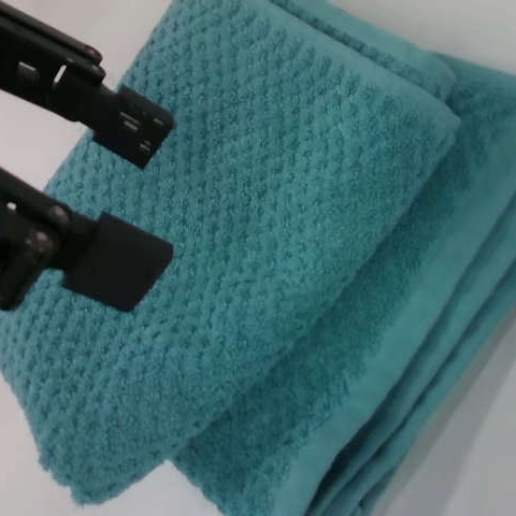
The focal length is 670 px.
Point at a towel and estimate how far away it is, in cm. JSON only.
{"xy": [361, 192], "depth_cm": 23.3}
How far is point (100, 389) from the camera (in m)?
0.231
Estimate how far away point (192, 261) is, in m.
0.237
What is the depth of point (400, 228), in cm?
24.6
